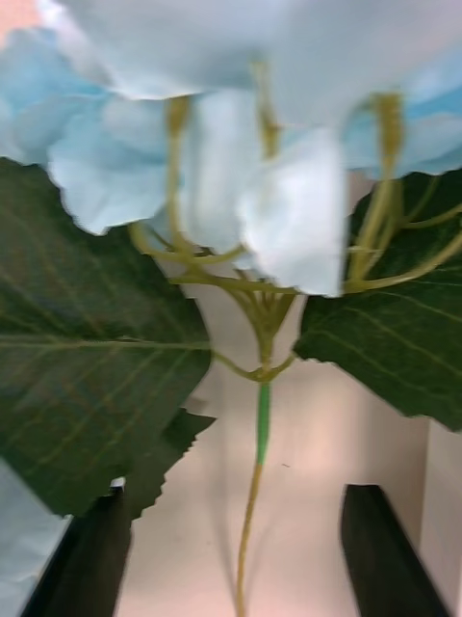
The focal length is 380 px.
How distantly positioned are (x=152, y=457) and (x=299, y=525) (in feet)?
0.243

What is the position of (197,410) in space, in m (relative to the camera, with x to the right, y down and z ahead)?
(-0.012, 0.042, 0.159)

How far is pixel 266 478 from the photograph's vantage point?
165 millimetres

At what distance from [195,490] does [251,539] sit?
0.036 meters

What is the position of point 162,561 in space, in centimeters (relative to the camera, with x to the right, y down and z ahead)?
(-3.0, 11.7, 17.4)

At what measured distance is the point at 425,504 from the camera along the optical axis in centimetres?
16.3

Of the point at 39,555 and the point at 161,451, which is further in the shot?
the point at 161,451

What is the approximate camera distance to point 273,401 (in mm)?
157

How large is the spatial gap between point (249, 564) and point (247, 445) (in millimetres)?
61

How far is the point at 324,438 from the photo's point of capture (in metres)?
0.160

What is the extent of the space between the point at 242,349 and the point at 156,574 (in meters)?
0.117

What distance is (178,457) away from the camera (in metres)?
0.162

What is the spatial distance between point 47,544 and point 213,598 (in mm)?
111

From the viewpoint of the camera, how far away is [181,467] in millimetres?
164

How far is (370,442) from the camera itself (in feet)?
0.526

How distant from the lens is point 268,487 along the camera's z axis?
0.166m

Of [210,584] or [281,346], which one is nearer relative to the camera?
[281,346]

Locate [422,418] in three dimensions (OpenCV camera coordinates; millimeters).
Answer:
(82, 46, 158)

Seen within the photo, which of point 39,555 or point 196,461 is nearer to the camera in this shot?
point 39,555

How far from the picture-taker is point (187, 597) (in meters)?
0.178

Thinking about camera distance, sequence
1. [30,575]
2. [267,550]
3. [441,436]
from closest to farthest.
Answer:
[30,575] → [441,436] → [267,550]

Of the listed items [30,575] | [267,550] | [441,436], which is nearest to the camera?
[30,575]
